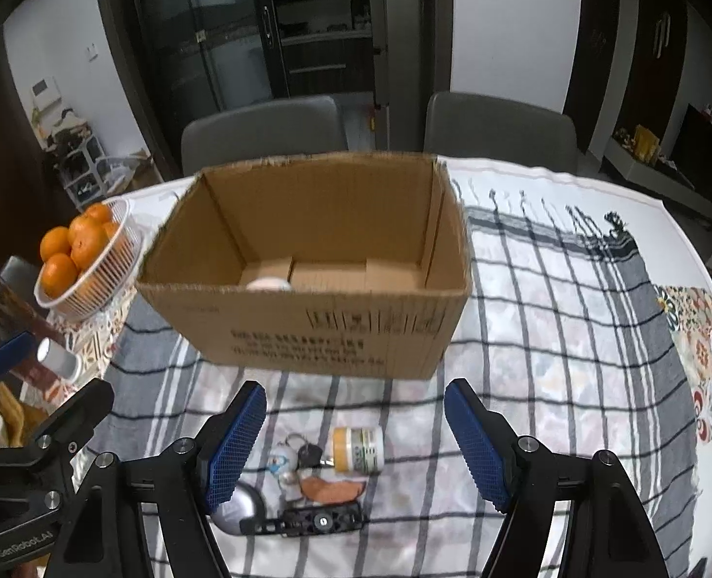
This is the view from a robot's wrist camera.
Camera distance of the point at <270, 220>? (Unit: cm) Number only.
30.6
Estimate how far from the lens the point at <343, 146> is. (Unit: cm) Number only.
52.9
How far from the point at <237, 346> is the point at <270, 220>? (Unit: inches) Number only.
5.6
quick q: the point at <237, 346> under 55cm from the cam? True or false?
true
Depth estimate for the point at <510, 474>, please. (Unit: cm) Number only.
6.0
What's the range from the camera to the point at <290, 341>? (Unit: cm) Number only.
21.3
